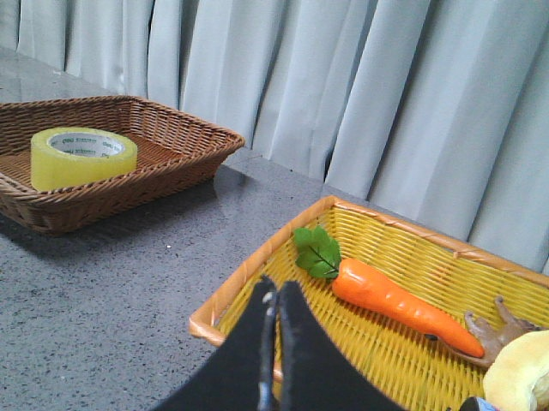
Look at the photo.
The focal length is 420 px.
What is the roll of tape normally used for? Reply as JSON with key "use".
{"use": "sticking or sealing things"}

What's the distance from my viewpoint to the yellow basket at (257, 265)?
The depth of the yellow basket at (257, 265) is 33.8 centimetres.

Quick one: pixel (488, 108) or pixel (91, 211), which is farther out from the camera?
Between pixel (91, 211) and pixel (488, 108), the one lying at greater depth is pixel (488, 108).

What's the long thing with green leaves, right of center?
A carrot

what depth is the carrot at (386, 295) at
The camera is separated from the carrot at (386, 295) by 38.3 centimetres.

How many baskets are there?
There are two baskets.

